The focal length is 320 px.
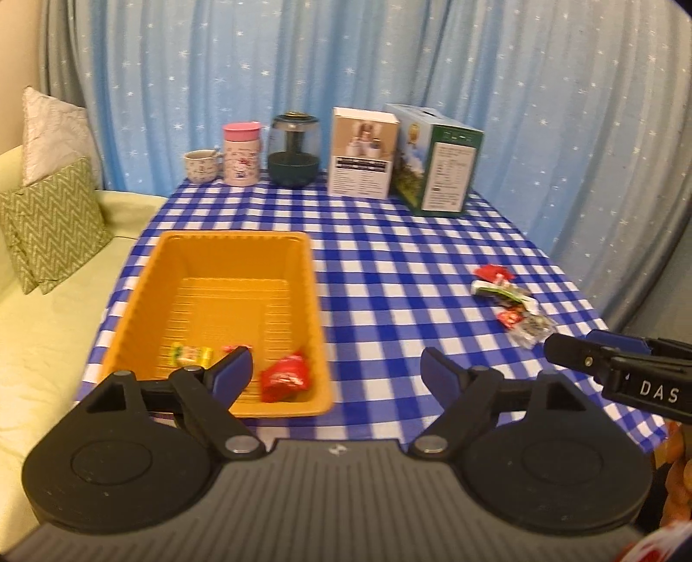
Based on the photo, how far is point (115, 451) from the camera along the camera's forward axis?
0.048 m

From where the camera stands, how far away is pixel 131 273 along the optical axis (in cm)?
42.1

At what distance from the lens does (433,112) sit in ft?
2.079

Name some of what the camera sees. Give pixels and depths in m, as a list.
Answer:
- ribbed orange plastic tray (299, 277): 0.398 m

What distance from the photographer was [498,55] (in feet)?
2.272

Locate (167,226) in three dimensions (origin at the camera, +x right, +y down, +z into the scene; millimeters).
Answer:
(-311, -85, 531)

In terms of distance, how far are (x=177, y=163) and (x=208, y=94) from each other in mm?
287

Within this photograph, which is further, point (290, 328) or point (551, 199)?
point (551, 199)

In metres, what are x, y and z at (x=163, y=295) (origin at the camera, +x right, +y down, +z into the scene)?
(-0.219, 0.027, 0.365)

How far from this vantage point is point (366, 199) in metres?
0.701

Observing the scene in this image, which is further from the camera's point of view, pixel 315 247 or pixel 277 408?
pixel 315 247

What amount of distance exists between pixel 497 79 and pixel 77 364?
55.47 inches

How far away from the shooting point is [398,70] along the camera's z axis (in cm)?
70.9

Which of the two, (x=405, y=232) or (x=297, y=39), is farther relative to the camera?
(x=297, y=39)

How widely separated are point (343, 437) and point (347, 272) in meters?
0.259

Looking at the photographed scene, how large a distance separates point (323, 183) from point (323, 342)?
531 mm

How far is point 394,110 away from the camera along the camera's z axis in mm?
697

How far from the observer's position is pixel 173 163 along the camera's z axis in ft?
3.357
